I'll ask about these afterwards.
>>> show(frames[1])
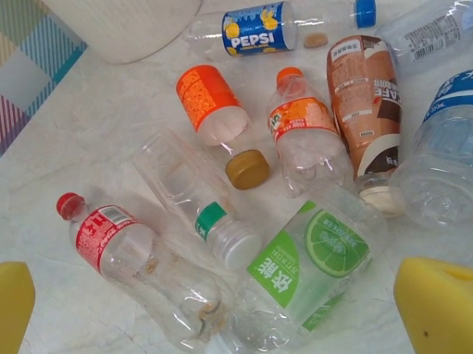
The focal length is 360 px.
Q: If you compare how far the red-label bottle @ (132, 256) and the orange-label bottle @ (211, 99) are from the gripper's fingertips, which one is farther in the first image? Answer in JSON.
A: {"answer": "orange-label bottle"}
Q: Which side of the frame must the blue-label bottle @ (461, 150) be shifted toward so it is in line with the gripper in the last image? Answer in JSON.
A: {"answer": "left"}
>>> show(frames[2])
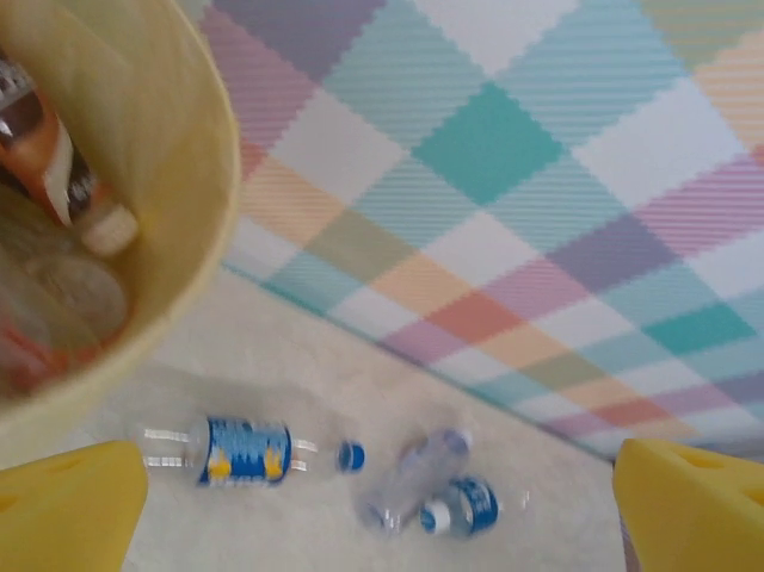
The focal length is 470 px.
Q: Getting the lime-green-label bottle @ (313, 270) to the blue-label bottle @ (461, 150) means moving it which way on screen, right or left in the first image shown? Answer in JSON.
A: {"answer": "right"}
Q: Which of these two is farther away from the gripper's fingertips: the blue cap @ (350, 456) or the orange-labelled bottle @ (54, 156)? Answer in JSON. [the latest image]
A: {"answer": "blue cap"}
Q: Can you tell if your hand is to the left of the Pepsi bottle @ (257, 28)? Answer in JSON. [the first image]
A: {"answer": true}
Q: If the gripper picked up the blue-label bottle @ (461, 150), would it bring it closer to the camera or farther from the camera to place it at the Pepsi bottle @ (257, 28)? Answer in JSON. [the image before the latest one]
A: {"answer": "farther"}
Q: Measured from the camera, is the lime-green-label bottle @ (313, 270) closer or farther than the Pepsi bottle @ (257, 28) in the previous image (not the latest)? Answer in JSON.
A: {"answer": "closer"}
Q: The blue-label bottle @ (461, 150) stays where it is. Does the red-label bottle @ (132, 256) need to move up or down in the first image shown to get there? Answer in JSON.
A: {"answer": "up"}
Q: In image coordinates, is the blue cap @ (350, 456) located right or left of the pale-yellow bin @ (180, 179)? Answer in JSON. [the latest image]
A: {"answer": "right"}
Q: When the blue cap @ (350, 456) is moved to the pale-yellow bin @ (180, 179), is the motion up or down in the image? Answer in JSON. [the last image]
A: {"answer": "up"}
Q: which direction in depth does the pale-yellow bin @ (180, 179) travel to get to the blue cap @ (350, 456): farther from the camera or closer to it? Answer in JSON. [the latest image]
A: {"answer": "farther"}
